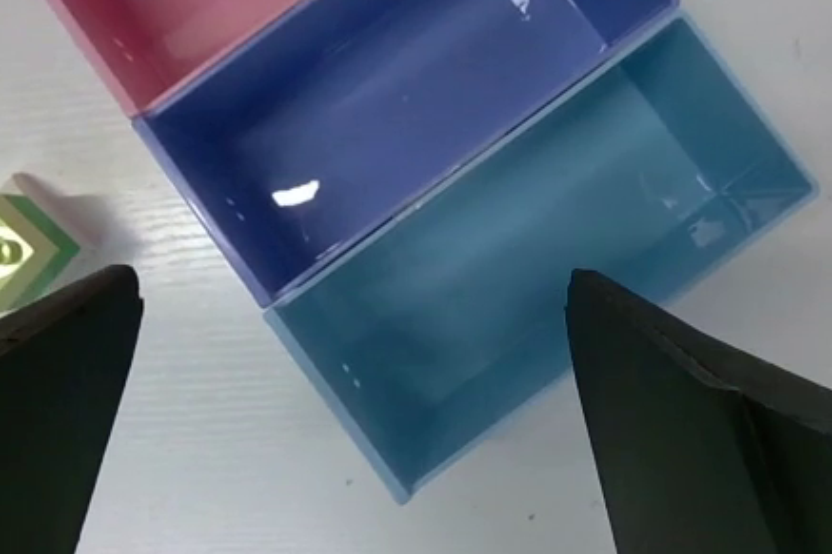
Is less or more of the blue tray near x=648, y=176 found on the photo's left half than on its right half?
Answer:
less
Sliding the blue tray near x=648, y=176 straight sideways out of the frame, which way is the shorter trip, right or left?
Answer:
right
